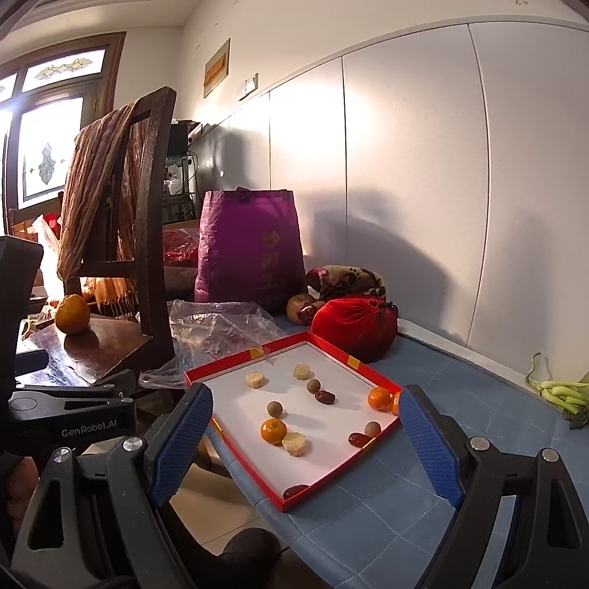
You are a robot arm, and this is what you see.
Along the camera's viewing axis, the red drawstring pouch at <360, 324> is 0.514 meters out.
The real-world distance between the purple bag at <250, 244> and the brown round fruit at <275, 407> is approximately 0.371 meters.
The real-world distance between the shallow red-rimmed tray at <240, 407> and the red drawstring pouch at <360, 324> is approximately 0.265 meters.
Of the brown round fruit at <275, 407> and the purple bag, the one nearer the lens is the brown round fruit.
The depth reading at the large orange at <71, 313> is 0.432 meters.
